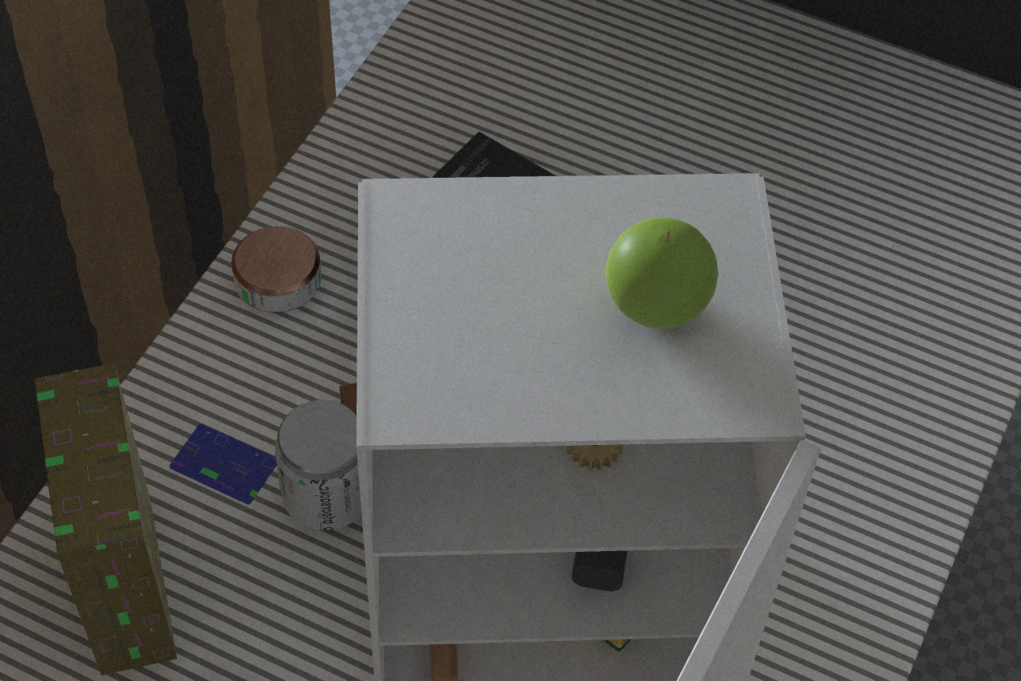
The estimated distance from the jar at column 319, row 465 to the card at column 224, row 463 is 0.15m.
The range from the camera to the jar at column 319, row 465 is 1.53m.
Looking through the camera, the card at column 224, row 463 is about 1.64m away.
The segment joining the can at column 276, row 269 and the box at column 104, row 518 has a length of 0.43m.
